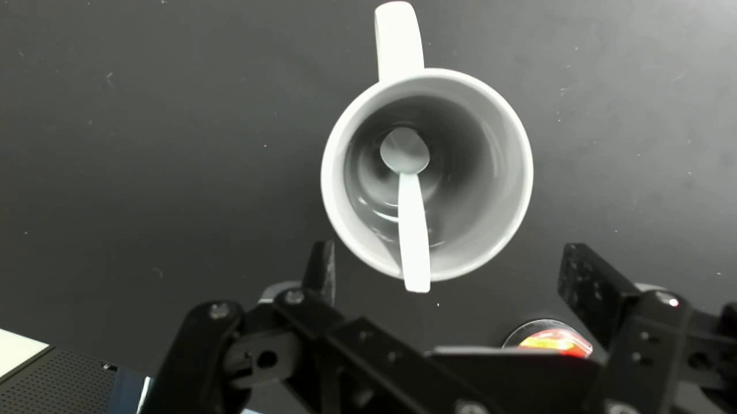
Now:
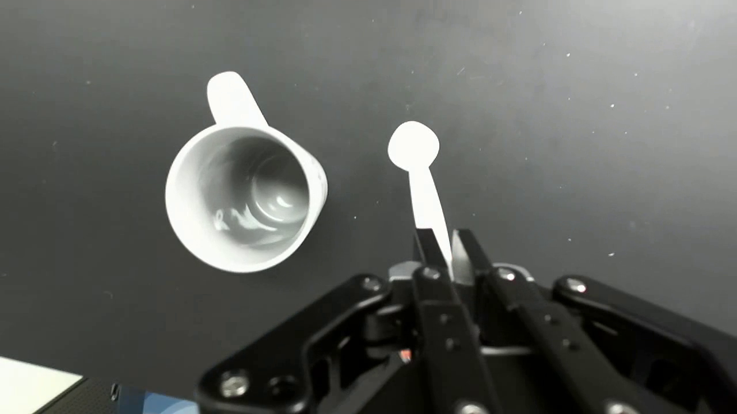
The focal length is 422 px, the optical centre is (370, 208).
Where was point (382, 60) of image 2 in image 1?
[542, 29]
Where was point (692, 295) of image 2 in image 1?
out of view
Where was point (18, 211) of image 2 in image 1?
[52, 157]
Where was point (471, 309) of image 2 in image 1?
on the gripper
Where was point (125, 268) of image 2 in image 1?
[182, 245]
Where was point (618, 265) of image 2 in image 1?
out of view
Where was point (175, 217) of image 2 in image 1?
[332, 202]
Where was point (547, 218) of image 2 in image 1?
[698, 246]
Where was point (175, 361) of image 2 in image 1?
hidden
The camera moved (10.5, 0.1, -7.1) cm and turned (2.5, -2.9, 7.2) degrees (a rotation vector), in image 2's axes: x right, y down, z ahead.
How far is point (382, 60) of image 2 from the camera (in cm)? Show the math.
In image 1: (542, 29)
Lens distortion: small
Corrected for the turn = (542, 29) rotated by (-2.5, 2.9, -7.2) degrees = (541, 26)
Disparity in x = 541 - 382 = 159 px
Pixels from centre = 541 - 370 = 171 px
Depth = (focal length × move right - pixels from centre × move ahead) / disparity = (422 × 10.5 - 171 × (-7.1)) / 159 = (4431 - (-1214.1)) / 159 = 5645.1 / 159 = 35.5 cm
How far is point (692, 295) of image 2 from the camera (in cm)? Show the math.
In image 1: out of view, so can't triangulate
Depth by eye ≈ 37.2 cm
